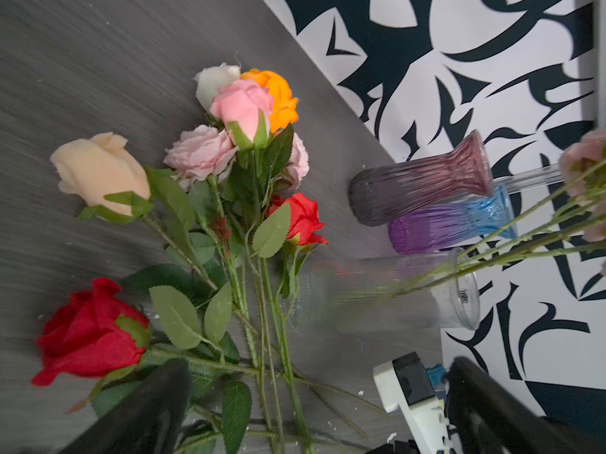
If an editor dragged the two together until they overlapped, respecting occlusion by depth, which of the purple vase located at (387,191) or the red rose located at (83,344) would stay fully visible?
the red rose
Which of the purple vase or the red rose located at (83,344) could a straight wire from the camera reach only using the longer length?
the purple vase
Would a gripper entering from the left border of the photo reach the red rose located at (83,344) sooner than one entering from the right border?
yes
Trimming the picture from its left side, which would disappear sooner: the red rose located at (83,344) or the purple vase?
the red rose
Turn the image upside down: which of the red rose located at (83,344) or the purple vase would now appear lower?
the purple vase
